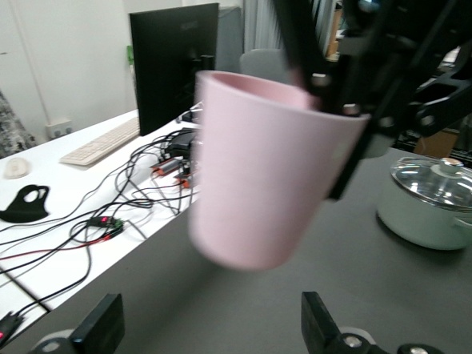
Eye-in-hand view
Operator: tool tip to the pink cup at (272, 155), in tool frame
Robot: Right 29 millimeters; up 82 millimeters; back 13 millimeters.
